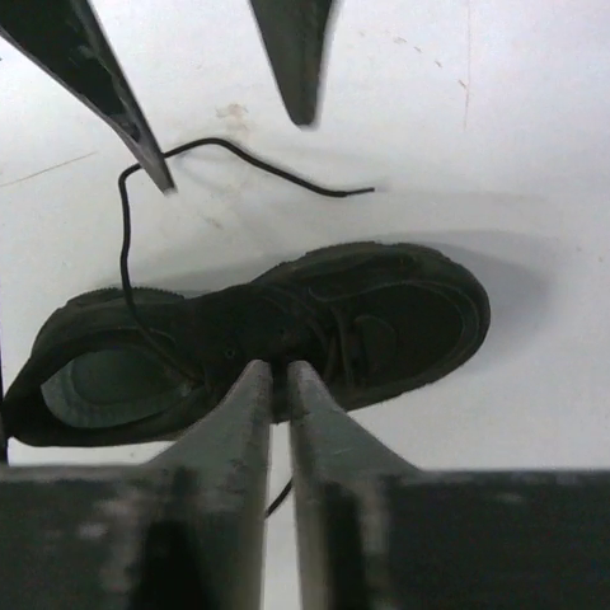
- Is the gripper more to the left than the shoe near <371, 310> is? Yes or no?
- yes
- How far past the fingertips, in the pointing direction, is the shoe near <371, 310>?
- The shoe near <371, 310> is 104 millimetres ahead.
